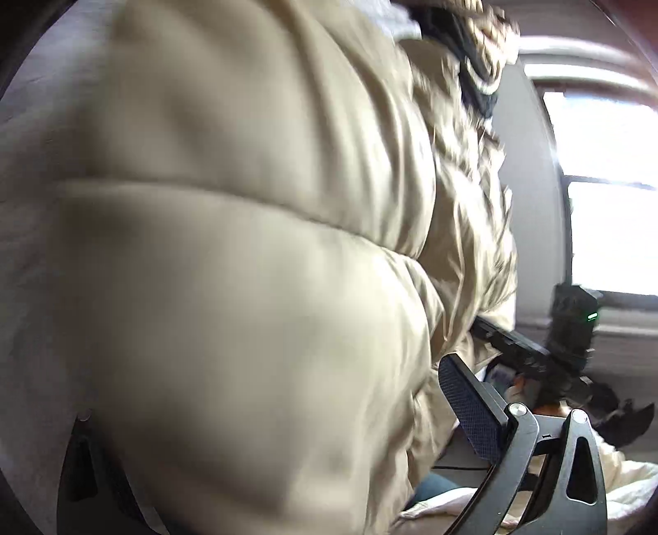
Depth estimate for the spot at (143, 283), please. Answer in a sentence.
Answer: Measured from the camera, the spot at (143, 283) is 4.7 centimetres away.
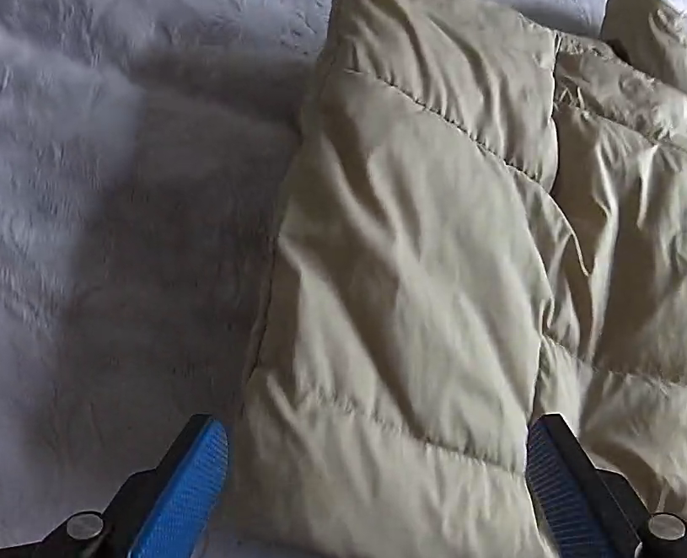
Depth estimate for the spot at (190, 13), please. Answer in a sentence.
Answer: Measured from the camera, the spot at (190, 13) is 24.6 centimetres away.
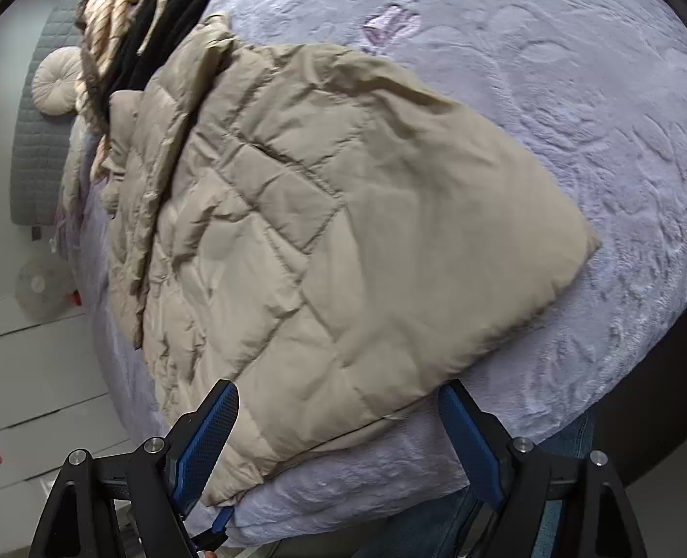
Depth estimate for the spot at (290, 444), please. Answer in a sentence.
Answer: Measured from the camera, the spot at (290, 444) is 16.1 centimetres away.
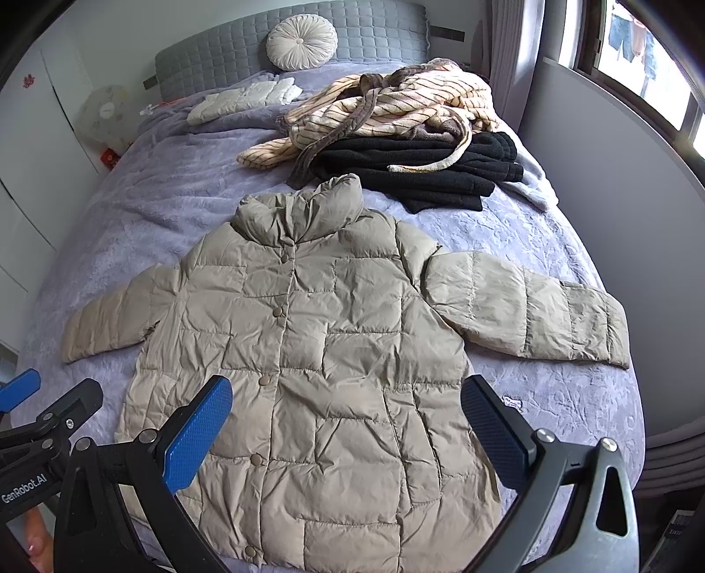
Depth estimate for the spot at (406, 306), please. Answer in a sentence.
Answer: Measured from the camera, the spot at (406, 306) is 36.8 centimetres away.
